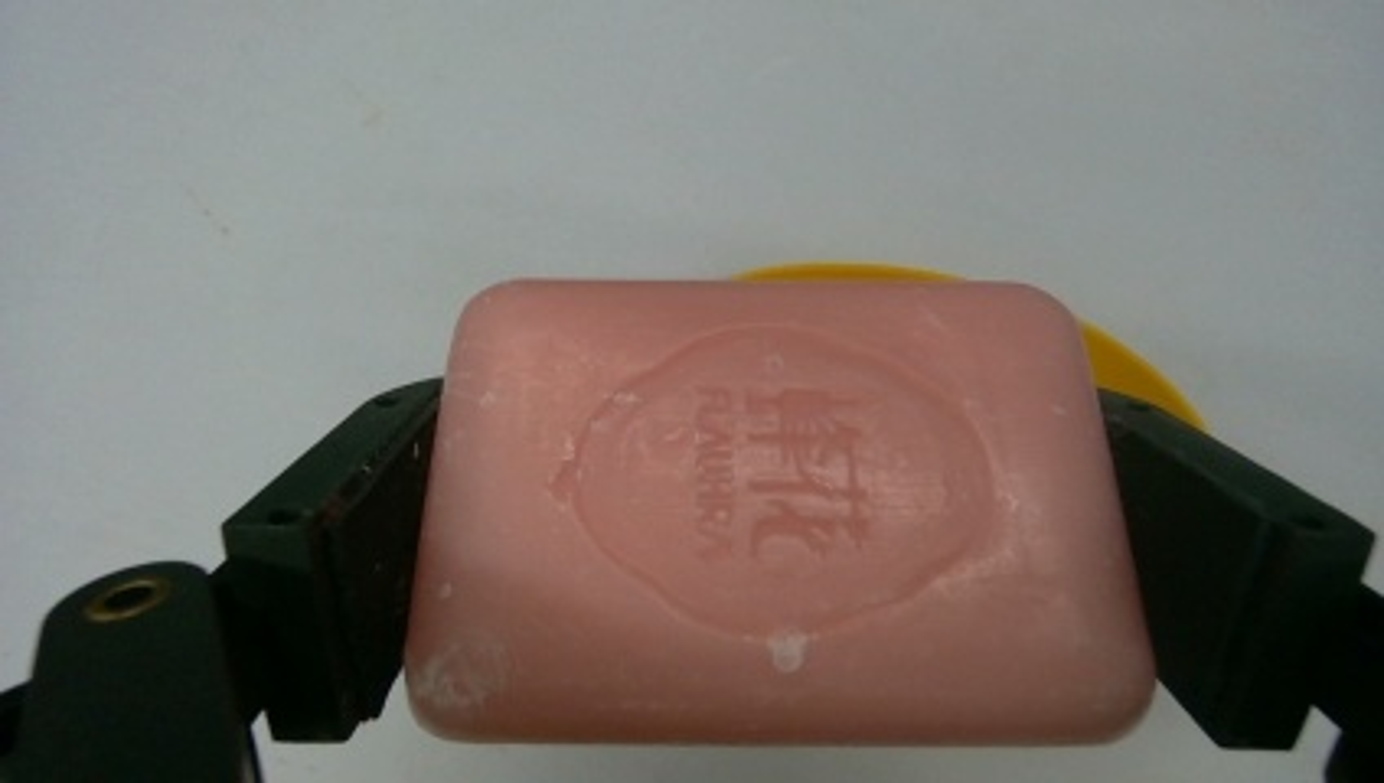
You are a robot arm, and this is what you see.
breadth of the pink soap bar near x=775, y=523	4.9 cm
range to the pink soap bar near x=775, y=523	7.3 cm
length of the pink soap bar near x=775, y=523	7.4 cm
